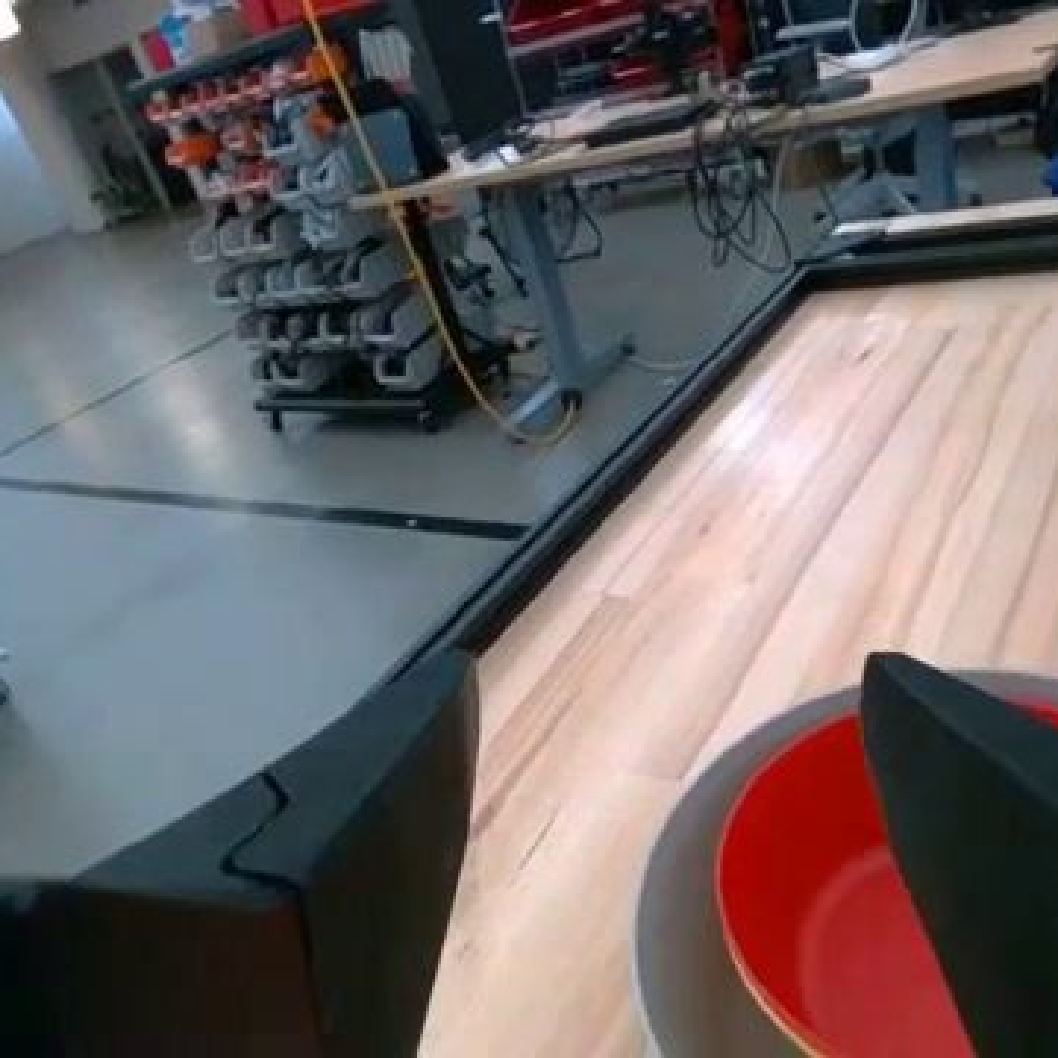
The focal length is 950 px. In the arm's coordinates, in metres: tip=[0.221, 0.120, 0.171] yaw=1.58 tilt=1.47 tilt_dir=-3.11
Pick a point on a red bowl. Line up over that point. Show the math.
Red bowl: at (847, 880)
Going straight down, the gripper lands: below the image
Gap right in the image ≈ 0.025 m
Gap up in the image ≈ 0.105 m
Image right, in the arm's axes = (cos(yaw), sin(yaw)) = (cos(1.58), sin(1.58)) = (-0.009, 1.000)
Image up, in the arm's axes = (-sin(yaw), cos(yaw)) = (-1.000, -0.009)
Move = gap right × image right + gap up × image up = 0.025 × (-0.009, 1.000) + 0.105 × (-1.000, -0.009) = (-0.105, 0.024) m
Goal = tip + move = (0.221, 0.120) + (-0.105, 0.024) = (0.116, 0.144) m
Length of the move = √((-0.105)² + 0.024²) = 0.108 m
Lined up before the move (within 0.02 m)? 0.108 ≥ 0.02, so no
